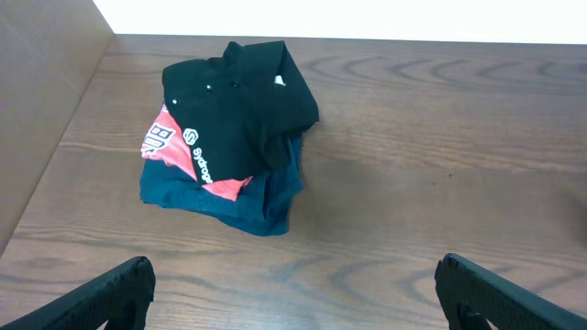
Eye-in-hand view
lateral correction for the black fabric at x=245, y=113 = left
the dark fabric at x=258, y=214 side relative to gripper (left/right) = left
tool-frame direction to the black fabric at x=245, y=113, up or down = down
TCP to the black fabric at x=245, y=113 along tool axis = 35.1 cm
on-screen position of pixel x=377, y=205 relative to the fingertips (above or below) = above
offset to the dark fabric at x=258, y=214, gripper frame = left 5.7 cm / down 19.4 cm / forward 30.3 cm
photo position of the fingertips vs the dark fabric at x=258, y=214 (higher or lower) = lower
